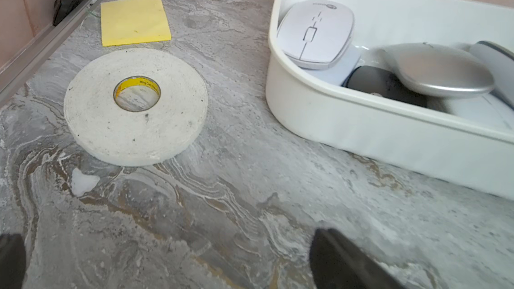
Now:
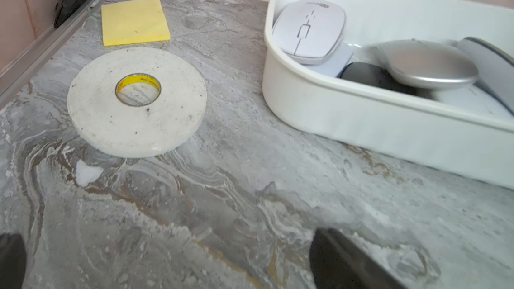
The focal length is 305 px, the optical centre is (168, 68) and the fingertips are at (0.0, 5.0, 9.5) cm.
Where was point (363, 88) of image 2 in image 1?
[370, 98]
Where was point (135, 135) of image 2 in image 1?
[133, 142]
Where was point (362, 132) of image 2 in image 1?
[369, 142]
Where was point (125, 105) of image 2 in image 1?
[123, 110]
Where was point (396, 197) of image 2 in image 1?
[404, 211]
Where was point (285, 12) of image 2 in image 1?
[290, 13]
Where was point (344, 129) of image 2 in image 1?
[350, 138]
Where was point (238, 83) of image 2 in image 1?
[241, 87]
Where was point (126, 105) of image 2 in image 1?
[124, 110]
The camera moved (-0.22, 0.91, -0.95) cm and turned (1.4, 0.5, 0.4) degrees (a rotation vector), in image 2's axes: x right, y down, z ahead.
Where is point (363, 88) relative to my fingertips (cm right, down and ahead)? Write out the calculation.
Same point in image 1: (370, 98)
Lens distortion: small
With the camera's turn undone = (370, 98) rotated by (-1.4, -0.5, -0.4) degrees = (367, 104)
Parallax in y = 104 - 88 = 16 px
Pixels from centre = 104 - 68 = 36 px
Depth = (focal length · move down - pixels from centre · move ahead) / parallax = (305 · 0.91 - 36 · (-0.95)) / 16 = (277.55 - (-34.2)) / 16 = 311.75 / 16 = 19.5 cm
Right of the camera ≈ 12.6 cm
Down from the camera ≈ 1.2 cm
Offset = (right, down, depth) - fingertips = (12.6, 1.2, 19.5) - (0.0, 5.0, 9.5) = (12.6, -3.8, 10.0) cm
Would closing now pinch that exact spot? no
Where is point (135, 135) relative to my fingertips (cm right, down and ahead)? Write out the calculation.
Same point in image 1: (133, 142)
Lens distortion: small
With the camera's turn undone = (133, 142) rotated by (-1.4, -0.5, -0.4) degrees = (131, 150)
Parallax in y = 150 - 135 = 15 px
Pixels from centre = 150 - 68 = 82 px
Depth = (focal length · move down - pixels from centre · move ahead) / parallax = (305 · 0.91 - 82 · (-0.95)) / 15 = (277.55 - (-77.9)) / 15 = 355.45 / 15 = 23.7 cm
Right of the camera ≈ -2.5 cm
Down from the camera ≈ 4.9 cm
Offset = (right, down, depth) - fingertips = (-2.5, 4.9, 23.7) - (0.0, 5.0, 9.5) = (-2.5, -0.1, 14.2) cm
Would closing now pinch that exact spot? no
